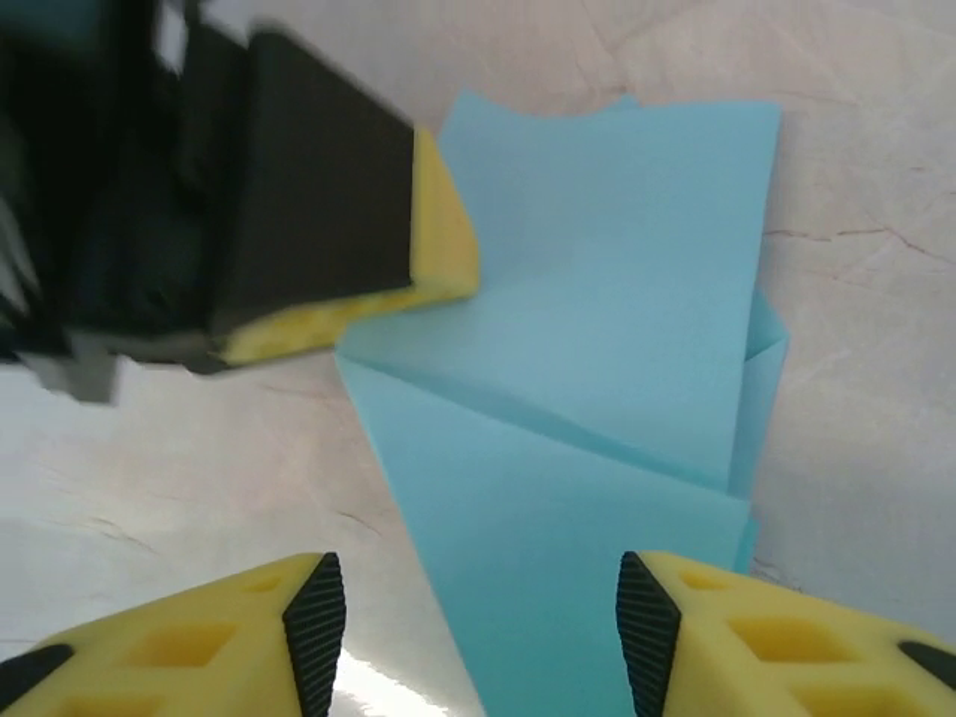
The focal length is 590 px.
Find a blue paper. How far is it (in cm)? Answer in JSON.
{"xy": [523, 522], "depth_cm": 14.1}
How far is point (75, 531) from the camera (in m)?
0.203
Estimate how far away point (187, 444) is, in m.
0.196
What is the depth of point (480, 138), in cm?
19.0
